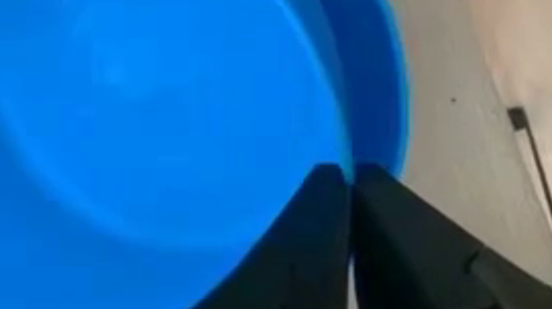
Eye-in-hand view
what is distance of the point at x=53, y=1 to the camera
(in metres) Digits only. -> 0.154
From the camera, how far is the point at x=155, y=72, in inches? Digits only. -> 6.1
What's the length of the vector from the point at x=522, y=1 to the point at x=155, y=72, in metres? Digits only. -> 0.202
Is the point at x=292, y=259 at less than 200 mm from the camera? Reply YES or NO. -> YES
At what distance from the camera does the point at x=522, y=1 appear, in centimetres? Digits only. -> 29.1
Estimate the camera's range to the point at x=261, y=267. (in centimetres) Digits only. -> 7.2
